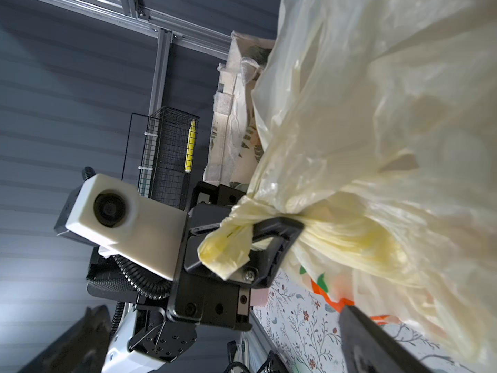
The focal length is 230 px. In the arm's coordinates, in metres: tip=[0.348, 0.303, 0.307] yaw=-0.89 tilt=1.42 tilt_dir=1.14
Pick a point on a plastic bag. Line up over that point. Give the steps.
Plastic bag: pixel (411, 91)
Spot straight below the gripper: (405, 327)
Gap right in the picture ≈ 0.077 m
Gap up in the picture ≈ 0.055 m
Picture right, in the arm's axes = (cos(yaw), sin(yaw)) = (cos(-0.89), sin(-0.89)) = (0.629, -0.777)
Picture up, in the arm's axes = (-sin(yaw), cos(yaw)) = (0.777, 0.629)
Move = gap right × picture right + gap up × picture up = 0.077 × (0.629, -0.777) + 0.055 × (0.777, 0.629) = (0.091, -0.025) m
Goal = tip + move = (0.348, 0.303) + (0.091, -0.025) = (0.439, 0.278) m
Length of the move = √(0.091² + (-0.025)²) = 0.094 m
Lined up to begin with (within 0.02 m)? 0.094 ≥ 0.02, so no
